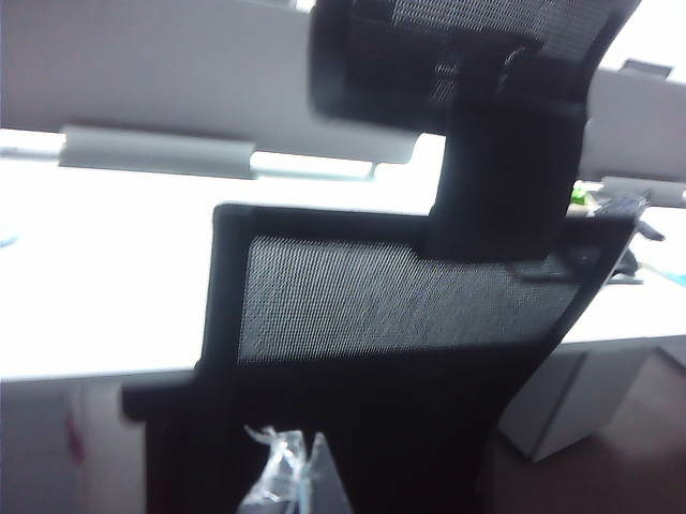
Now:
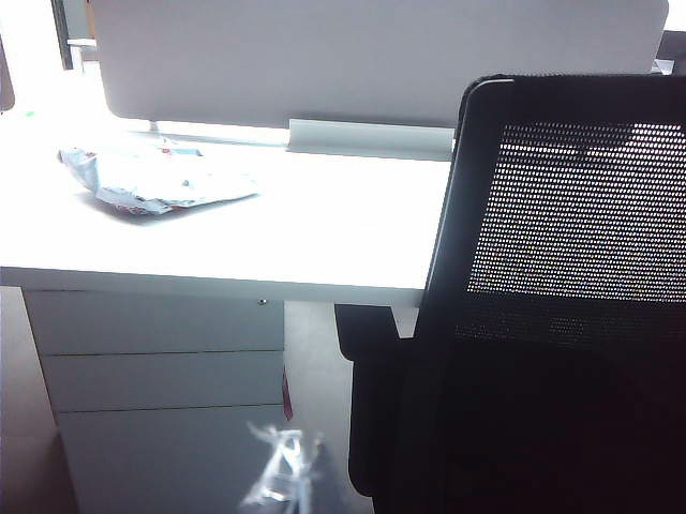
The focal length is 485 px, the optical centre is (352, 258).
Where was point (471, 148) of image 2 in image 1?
[220, 256]
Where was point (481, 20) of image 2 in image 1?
[275, 37]
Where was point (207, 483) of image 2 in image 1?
out of view
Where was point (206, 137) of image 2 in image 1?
out of view
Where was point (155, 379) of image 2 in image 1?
out of view
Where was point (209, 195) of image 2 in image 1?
out of view
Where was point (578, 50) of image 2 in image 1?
hidden
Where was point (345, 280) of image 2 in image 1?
[109, 359]
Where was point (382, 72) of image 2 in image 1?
[172, 79]
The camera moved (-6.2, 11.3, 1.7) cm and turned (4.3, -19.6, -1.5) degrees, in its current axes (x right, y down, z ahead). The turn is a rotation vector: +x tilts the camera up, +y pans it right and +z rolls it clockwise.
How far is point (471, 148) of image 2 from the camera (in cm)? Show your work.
Match in image 1: (220, 256)
Lens distortion: small
With the camera's turn undone = (220, 256) rotated by (-4.3, 19.6, 1.5) degrees = (389, 291)
Disparity in y = 291 - 148 = 143 px
Pixels from centre = 291 - 258 = 33 px
Depth = (focal length * move down - pixels from centre * move ahead) / disparity = (485 * 11.3 - 33 * 1.7) / 143 = (5480.5 - 56.1) / 143 = 5424.4 / 143 = 37.9 cm
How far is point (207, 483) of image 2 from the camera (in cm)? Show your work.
Match in image 1: out of view, so can't triangulate
Depth: about 95.7 cm
